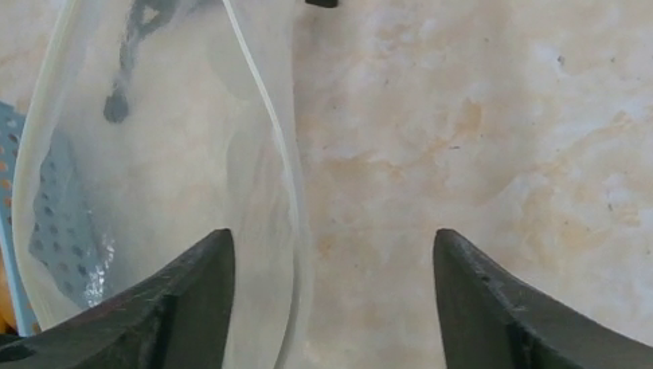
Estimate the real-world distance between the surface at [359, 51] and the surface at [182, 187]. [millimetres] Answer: 156 millimetres
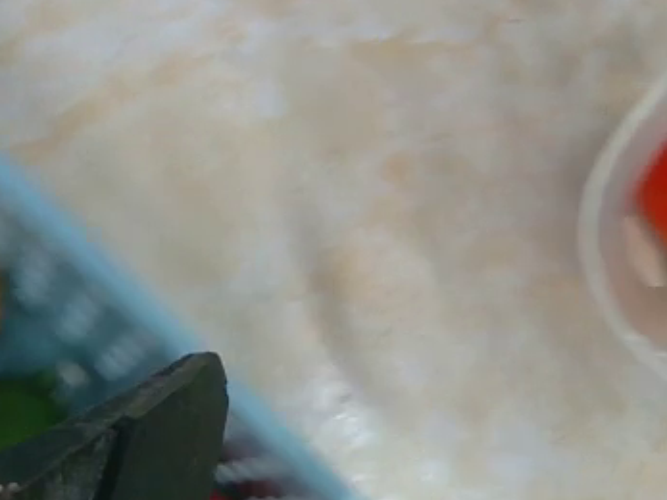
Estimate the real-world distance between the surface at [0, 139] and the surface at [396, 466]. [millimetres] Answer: 169 millimetres
